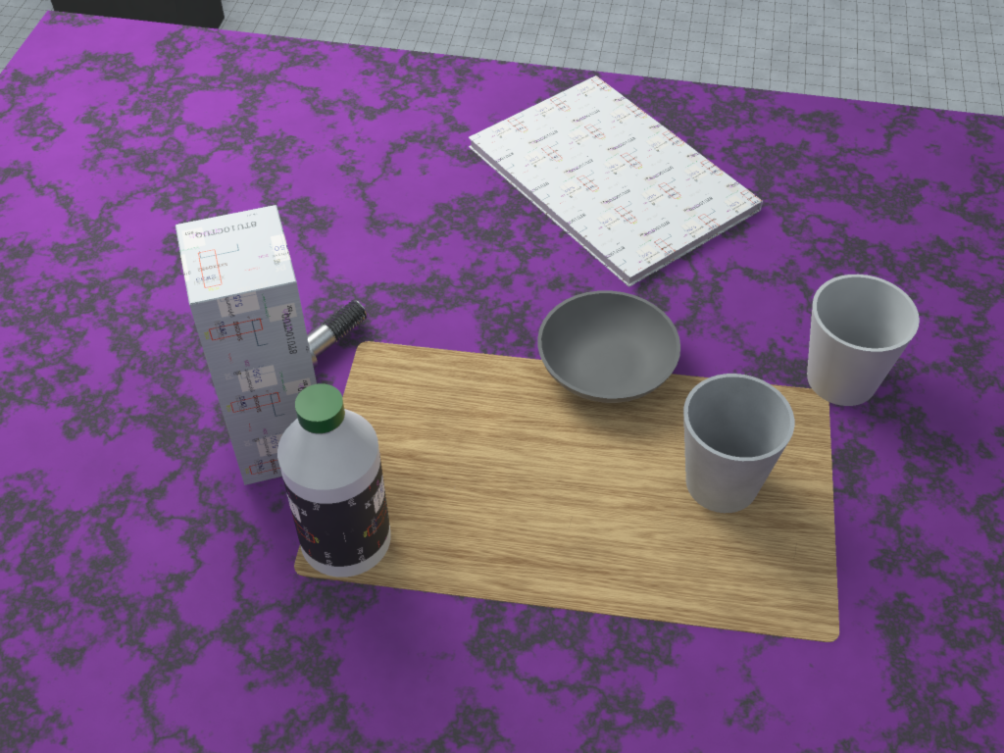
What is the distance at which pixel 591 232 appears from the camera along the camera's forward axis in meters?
1.044

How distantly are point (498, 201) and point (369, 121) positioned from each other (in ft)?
0.574

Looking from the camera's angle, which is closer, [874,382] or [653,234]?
[874,382]

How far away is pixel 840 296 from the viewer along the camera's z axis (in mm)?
923

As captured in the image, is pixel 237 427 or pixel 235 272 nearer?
pixel 235 272

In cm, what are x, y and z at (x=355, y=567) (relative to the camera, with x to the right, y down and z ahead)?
(-10.4, 13.5, 82.8)

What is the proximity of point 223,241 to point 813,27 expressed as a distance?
196.4cm

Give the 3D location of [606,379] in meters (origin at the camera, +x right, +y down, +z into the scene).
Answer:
(0.085, 0.003, 0.946)

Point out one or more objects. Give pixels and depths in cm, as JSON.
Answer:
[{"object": "bottle", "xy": [334, 484], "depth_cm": 74.9}, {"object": "cup", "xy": [857, 324], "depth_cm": 94.1}]

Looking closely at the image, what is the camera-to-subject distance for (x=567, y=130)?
44.65 inches

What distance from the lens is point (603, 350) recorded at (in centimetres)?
96.5

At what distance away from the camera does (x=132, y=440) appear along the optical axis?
91.4cm

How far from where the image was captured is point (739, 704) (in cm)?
77.6

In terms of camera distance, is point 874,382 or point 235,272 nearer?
point 235,272

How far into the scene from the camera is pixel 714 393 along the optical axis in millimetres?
853

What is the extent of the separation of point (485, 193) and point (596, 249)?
0.426ft

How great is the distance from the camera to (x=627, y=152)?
3.654 ft

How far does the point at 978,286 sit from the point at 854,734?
1.456 feet
